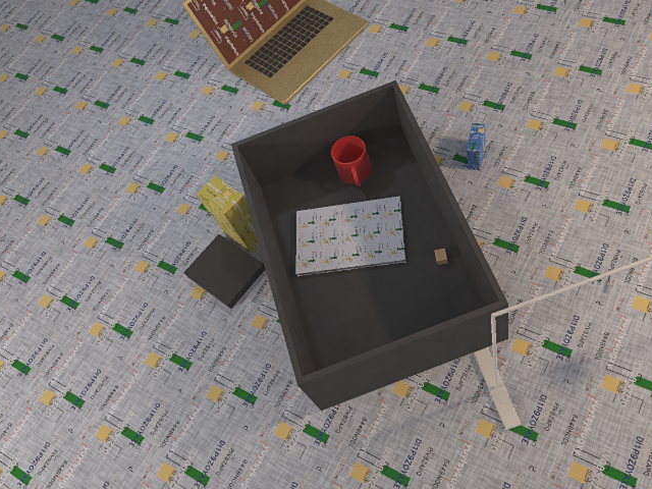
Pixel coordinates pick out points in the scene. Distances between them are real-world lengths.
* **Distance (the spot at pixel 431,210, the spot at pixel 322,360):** 1.4 feet
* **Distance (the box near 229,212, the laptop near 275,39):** 2.3 feet
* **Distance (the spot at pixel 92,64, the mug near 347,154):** 3.1 feet
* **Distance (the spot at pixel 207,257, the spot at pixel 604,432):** 3.0 feet
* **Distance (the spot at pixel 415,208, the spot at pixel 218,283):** 1.6 feet
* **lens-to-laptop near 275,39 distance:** 6.0 feet
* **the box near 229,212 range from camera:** 4.5 feet
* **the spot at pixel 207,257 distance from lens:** 4.9 feet
